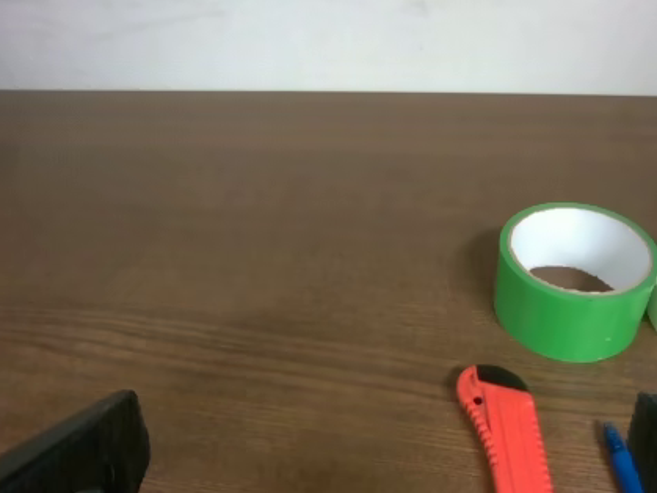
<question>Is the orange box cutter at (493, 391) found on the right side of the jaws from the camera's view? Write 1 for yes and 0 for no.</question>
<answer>1</answer>
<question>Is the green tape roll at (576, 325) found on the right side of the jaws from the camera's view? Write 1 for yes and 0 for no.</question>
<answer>1</answer>
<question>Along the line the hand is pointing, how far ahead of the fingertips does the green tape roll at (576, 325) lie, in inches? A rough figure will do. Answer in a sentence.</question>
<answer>The approach depth from the fingertips to the green tape roll at (576, 325) is about 6 inches.</answer>
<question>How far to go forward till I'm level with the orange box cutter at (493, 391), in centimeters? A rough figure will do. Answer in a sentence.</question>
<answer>The remaining forward travel before the fingers are even with the orange box cutter at (493, 391) is 13 centimeters.</answer>
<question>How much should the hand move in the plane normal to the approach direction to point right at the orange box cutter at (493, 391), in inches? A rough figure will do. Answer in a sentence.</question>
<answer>The alignment correction needed for the orange box cutter at (493, 391) in the gripper's own frame is 2 inches to the right and 4 inches down.</answer>
